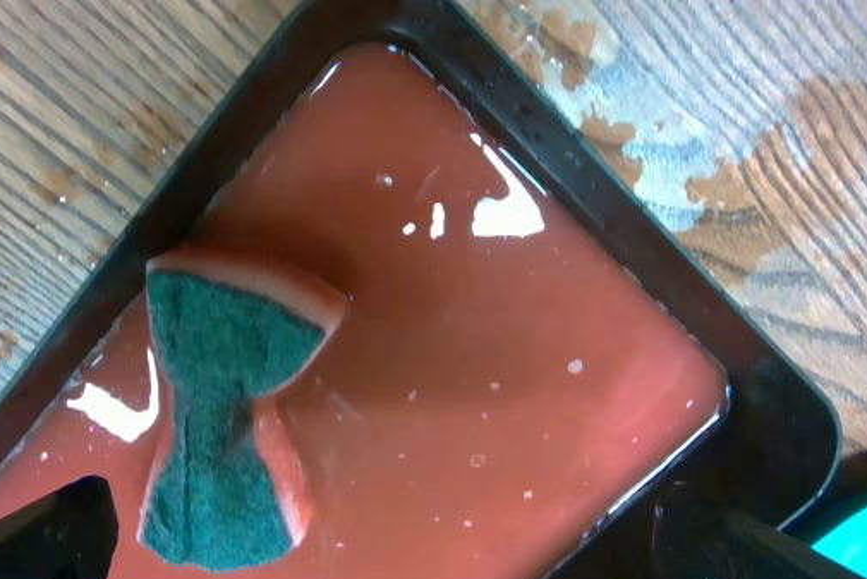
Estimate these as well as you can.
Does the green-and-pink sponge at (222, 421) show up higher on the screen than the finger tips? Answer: Yes.
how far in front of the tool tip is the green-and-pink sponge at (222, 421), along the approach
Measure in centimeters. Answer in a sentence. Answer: Moving straight along its axis, the tool tip reaches the level of the green-and-pink sponge at (222, 421) after 5.3 centimeters.
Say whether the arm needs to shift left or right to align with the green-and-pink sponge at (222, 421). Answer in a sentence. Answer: Relative to the end effector, the green-and-pink sponge at (222, 421) falls on the left.
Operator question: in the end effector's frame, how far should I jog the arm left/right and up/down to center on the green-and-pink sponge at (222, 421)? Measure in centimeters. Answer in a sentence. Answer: To line the gripper up with the green-and-pink sponge at (222, 421) in its own frame, it should move 4.4 centimeters to the left and 2.2 centimeters down.
